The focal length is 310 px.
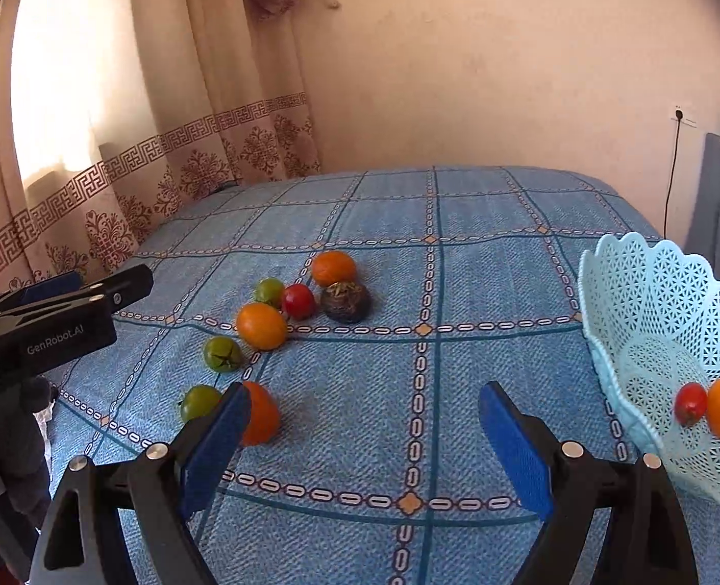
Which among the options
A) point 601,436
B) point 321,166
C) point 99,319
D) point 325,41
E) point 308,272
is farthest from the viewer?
point 321,166

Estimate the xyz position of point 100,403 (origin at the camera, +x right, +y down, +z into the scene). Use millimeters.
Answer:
(-243, 101, 204)

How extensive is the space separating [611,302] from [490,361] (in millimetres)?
104

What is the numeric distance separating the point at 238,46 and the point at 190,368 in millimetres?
833

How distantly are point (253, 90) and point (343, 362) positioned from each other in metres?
0.817

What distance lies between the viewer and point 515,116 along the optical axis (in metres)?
0.886

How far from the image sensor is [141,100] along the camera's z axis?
42.8 cm

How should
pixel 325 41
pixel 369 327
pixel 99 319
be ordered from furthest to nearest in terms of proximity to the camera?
pixel 325 41 → pixel 369 327 → pixel 99 319

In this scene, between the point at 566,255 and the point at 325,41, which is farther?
the point at 325,41

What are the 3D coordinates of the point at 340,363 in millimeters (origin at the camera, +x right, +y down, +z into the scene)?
(-14, 50, 220)

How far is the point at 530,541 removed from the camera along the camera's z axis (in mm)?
100

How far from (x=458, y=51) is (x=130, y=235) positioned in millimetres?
1097

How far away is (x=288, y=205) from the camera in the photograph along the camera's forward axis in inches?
17.97

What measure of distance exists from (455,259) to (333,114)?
1.026m

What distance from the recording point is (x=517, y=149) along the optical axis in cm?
95.5

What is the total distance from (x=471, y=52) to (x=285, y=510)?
3.994ft

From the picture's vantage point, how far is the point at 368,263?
1.032 ft

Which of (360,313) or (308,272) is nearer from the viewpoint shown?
(360,313)

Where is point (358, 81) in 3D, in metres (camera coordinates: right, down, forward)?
(-0.007, -0.767, 0.957)

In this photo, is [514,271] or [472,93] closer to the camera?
[514,271]

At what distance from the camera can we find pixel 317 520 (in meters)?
0.133

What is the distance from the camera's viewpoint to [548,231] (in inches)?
11.45

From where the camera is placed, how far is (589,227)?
0.290 m
